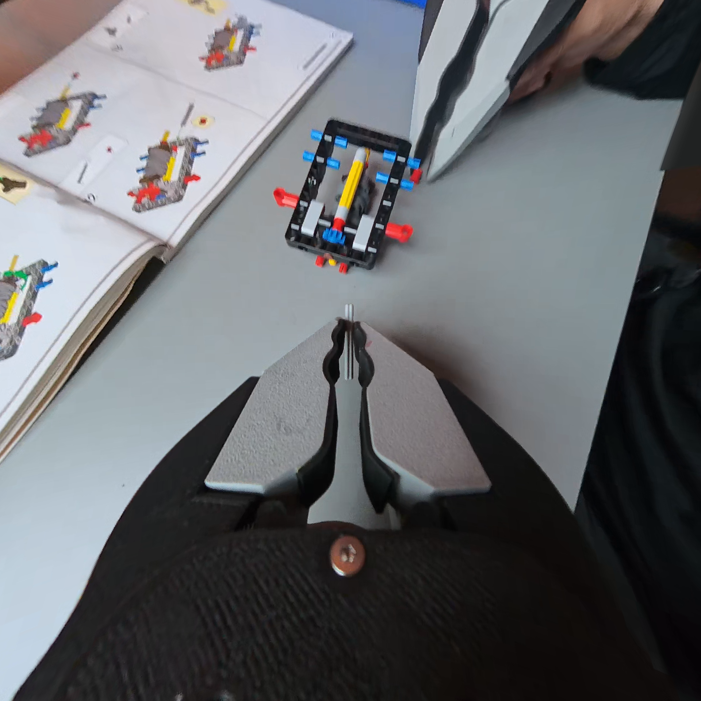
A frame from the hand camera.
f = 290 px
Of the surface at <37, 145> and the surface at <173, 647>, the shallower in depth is the surface at <173, 647>.
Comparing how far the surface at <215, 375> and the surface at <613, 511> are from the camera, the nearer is the surface at <215, 375>.
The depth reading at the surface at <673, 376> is 21.2 centimetres.
